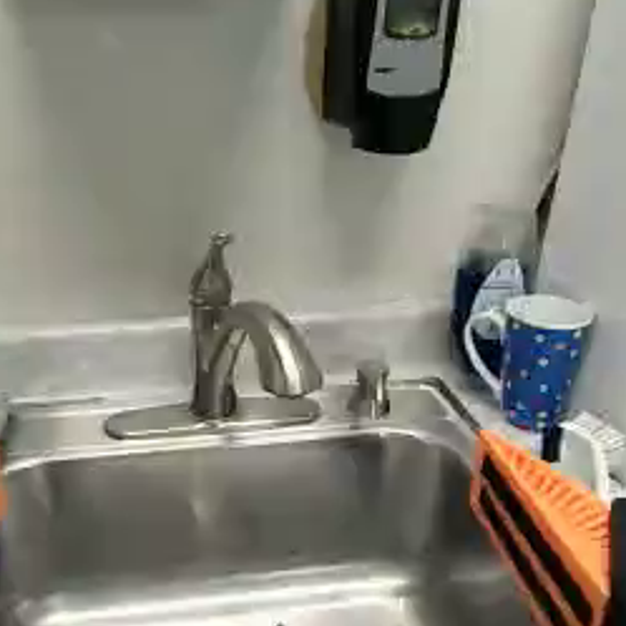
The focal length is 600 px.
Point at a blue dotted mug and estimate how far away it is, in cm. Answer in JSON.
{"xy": [541, 328], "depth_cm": 64.0}
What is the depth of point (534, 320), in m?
0.656
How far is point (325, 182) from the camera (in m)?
0.743
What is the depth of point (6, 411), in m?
0.725
